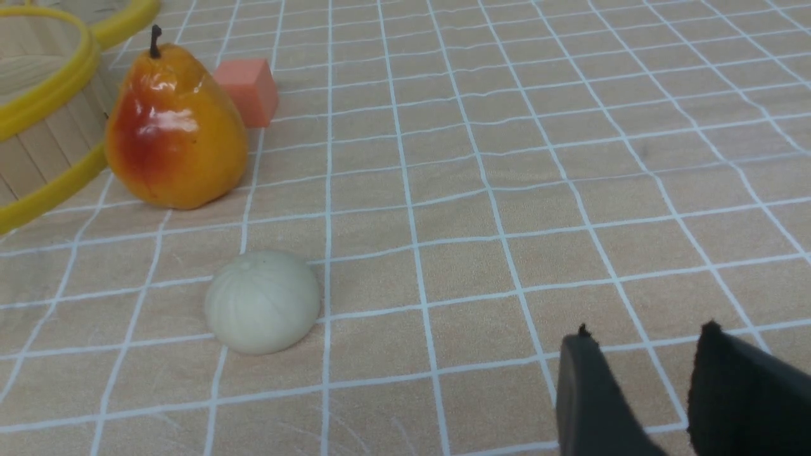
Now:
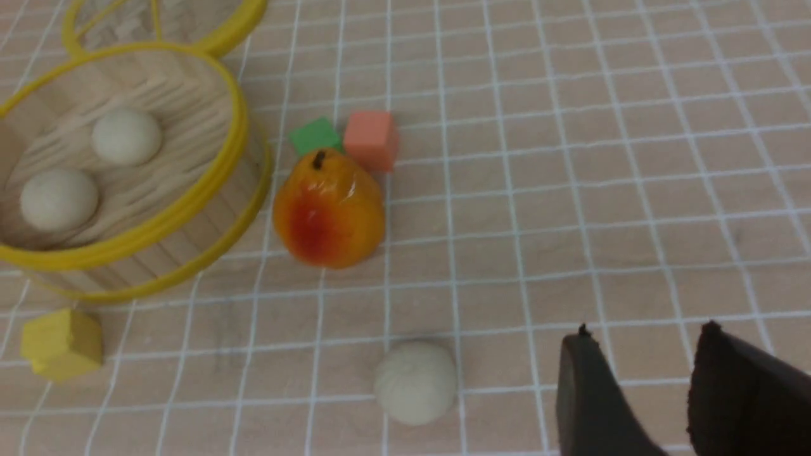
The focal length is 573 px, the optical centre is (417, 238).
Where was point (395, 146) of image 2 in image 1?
[274, 104]
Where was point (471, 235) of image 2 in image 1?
[352, 172]
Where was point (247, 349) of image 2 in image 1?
[51, 301]
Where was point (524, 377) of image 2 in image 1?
[409, 296]
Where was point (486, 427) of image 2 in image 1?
[356, 352]
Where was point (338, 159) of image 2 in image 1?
[182, 51]
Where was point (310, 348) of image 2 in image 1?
[135, 293]
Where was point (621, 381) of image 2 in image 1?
[526, 289]
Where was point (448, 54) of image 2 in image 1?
[339, 39]
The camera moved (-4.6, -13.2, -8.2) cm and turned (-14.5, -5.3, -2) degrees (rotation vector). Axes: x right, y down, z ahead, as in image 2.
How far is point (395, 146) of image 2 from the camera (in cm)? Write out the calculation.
In image 1: (274, 104)
Lens distortion: small
With the camera's turn undone = (274, 104) rotated by (14.5, 5.3, 2) degrees = (326, -63)
Parallax in y = -63 - 146 = -209 px
Pixels from centre = -63 - 238 = -301 px
Depth = (focal length * move down - pixels from centre * move ahead) / parallax = (573 * (-13.2) - (-301) * (-8.2)) / (-209) = (-7563.6 - 2468.2) / (-209) = -10031.8 / (-209) = 48.0 cm
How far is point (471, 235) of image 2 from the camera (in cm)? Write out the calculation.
In image 1: (352, 172)
Lens distortion: small
With the camera's turn undone = (352, 172) rotated by (14.5, 5.3, 2) degrees = (408, 17)
Parallax in y = 17 - 235 = -218 px
Pixels from centre = 17 - 238 = -221 px
Depth = (focal length * move down - pixels from centre * move ahead) / parallax = (573 * (-13.2) - (-221) * (-8.2)) / (-218) = (-7563.6 - 1812.2) / (-218) = -9375.8 / (-218) = 43.0 cm
